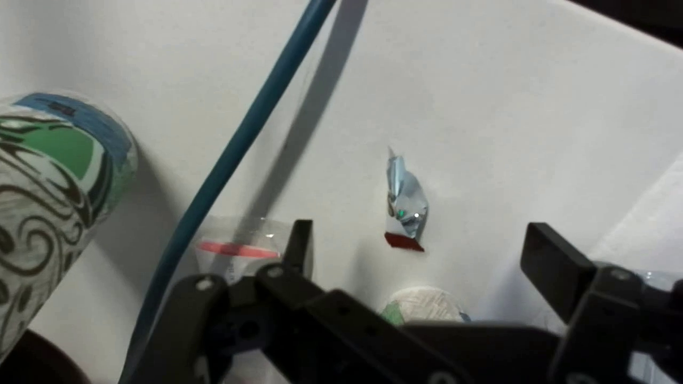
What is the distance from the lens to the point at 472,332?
0.093 m

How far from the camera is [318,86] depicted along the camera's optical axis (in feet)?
0.565

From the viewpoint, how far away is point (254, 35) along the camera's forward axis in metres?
0.162

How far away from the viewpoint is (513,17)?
0.518 feet

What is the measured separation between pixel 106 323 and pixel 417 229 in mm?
210

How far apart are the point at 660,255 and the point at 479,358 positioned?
0.191m

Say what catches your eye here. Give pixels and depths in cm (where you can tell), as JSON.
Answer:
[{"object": "blue-green cable", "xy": [235, 144]}, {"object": "wrapper", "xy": [408, 205], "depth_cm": 19.7}]

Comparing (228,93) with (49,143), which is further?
(228,93)

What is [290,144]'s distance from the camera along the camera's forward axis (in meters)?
0.185

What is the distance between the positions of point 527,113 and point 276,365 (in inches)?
5.86

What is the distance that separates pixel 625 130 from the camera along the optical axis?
18.1 centimetres

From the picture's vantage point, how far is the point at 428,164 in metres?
0.190

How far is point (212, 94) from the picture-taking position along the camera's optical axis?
17.5 centimetres

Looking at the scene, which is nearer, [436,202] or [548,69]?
[548,69]

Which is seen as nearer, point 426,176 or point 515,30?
point 515,30

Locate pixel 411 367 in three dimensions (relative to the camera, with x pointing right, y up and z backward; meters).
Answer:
(0.012, -0.032, -0.071)

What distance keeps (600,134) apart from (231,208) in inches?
7.15

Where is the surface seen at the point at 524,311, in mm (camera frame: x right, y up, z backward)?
(110, -71, -237)
